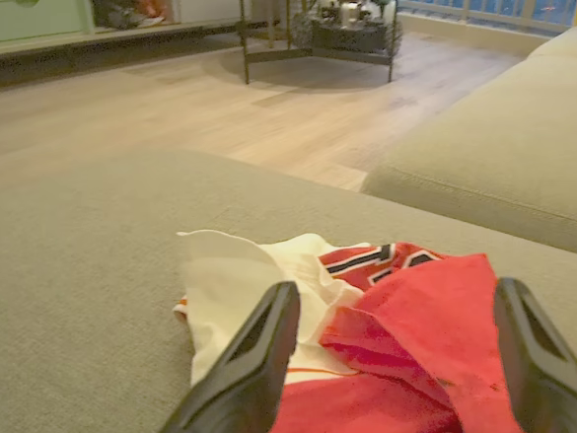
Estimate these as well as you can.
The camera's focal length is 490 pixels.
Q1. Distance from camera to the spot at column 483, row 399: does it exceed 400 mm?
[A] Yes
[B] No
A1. B

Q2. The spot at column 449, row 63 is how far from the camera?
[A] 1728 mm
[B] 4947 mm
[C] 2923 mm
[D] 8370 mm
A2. C

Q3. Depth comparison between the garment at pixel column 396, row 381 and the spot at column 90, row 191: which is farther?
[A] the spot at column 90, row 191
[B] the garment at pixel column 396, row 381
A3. A

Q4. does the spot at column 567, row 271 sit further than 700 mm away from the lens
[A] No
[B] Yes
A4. A

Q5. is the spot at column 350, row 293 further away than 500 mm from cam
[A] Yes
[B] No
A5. B

